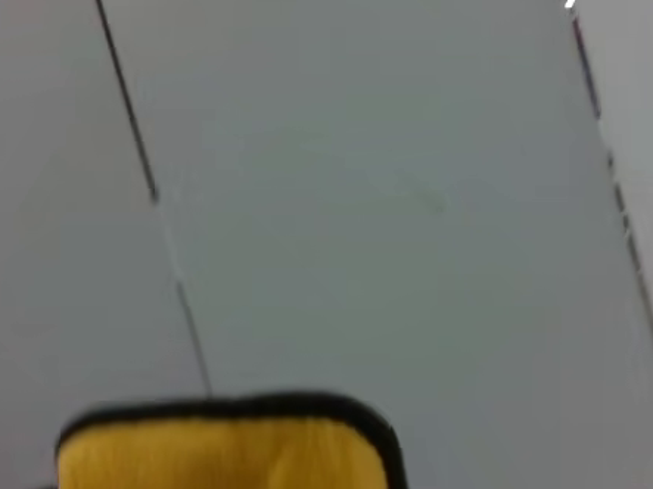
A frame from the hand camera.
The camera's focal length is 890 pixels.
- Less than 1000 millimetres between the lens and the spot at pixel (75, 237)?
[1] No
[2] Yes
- [2] Yes
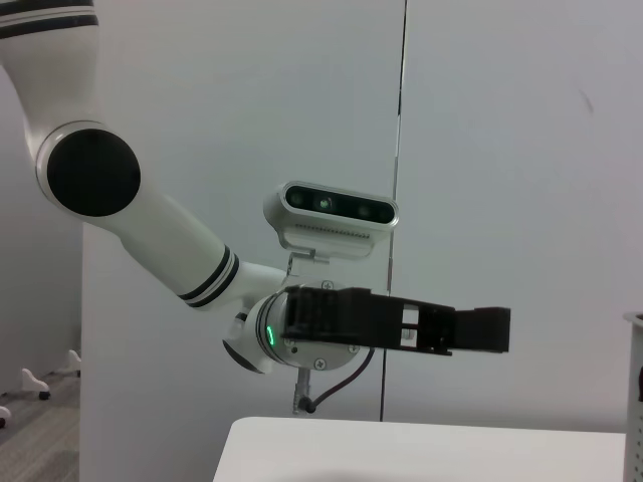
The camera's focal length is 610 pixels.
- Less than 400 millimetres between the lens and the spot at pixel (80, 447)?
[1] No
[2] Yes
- [1] No
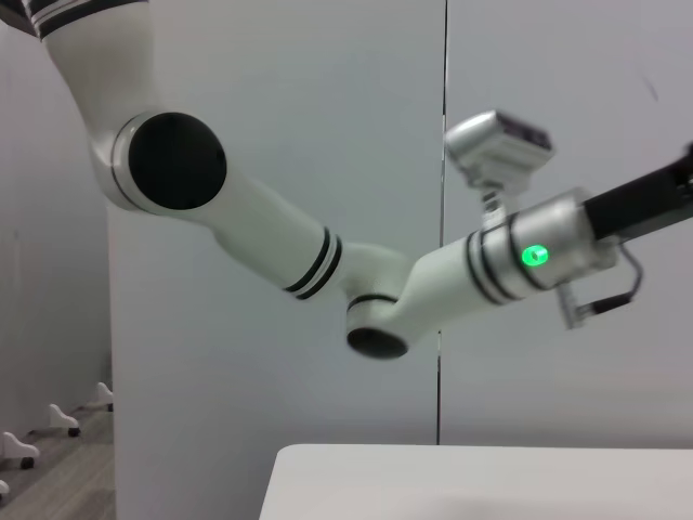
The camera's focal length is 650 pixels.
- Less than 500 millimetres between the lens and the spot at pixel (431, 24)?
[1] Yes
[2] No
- [2] No
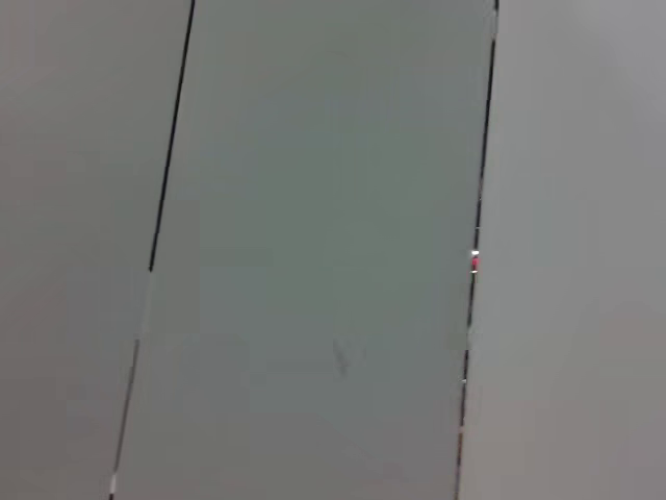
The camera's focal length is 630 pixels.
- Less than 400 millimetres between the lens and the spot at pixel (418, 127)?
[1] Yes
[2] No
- [2] No
